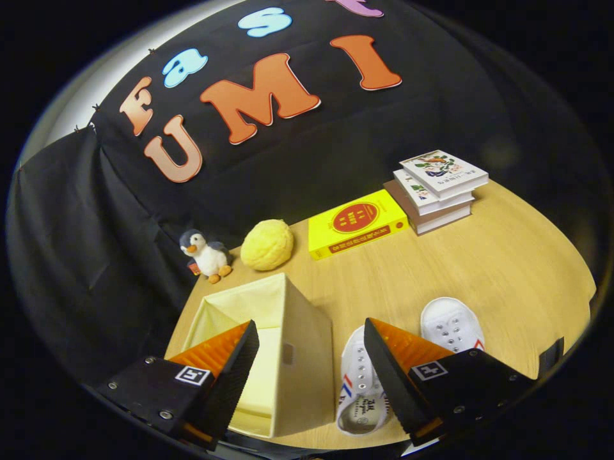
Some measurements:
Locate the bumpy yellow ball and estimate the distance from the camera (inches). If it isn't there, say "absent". column 267, row 244, 21.0 inches
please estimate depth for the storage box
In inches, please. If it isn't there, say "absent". 8.5 inches.
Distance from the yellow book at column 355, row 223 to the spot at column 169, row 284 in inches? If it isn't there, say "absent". 39.2 inches.
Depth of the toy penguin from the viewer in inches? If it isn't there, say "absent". 25.2 inches.
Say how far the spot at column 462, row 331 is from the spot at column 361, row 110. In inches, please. 28.2 inches.
